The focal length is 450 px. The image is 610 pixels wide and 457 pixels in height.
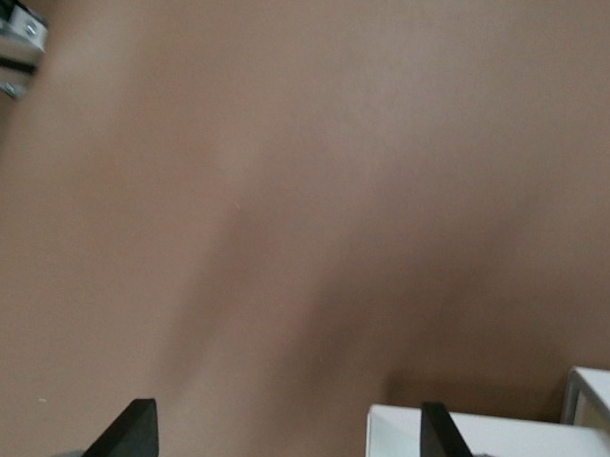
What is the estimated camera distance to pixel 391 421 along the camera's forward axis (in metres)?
0.33

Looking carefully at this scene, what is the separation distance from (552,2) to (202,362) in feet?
1.45

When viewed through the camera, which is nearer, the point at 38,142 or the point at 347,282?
the point at 347,282

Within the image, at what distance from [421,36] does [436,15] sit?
0.063 ft

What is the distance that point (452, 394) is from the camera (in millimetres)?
404

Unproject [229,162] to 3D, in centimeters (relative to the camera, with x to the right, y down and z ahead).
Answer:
(-6.9, -6.0, 41.7)

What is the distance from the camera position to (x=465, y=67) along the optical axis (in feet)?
1.19

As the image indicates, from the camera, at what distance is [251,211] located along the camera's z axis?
420 millimetres

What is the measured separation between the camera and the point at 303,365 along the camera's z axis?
1.416 ft

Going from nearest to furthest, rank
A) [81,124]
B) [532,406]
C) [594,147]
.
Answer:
[594,147] < [532,406] < [81,124]

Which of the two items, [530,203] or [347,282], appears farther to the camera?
[347,282]

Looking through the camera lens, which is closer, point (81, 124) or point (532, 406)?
point (532, 406)

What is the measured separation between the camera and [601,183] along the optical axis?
35.3cm

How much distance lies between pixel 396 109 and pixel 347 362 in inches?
9.23

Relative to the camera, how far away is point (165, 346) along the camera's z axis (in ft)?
1.51

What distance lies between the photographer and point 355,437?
43.1 centimetres

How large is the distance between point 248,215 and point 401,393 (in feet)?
0.73

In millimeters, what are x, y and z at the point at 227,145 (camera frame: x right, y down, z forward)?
(-70, -75, 415)

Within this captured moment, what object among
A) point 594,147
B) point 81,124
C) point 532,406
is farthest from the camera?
point 81,124

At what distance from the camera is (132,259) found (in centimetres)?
45.2

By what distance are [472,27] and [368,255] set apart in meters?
0.20

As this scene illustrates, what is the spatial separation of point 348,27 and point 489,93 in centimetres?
12.8

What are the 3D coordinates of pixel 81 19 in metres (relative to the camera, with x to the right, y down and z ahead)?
(-0.204, -0.192, 0.426)
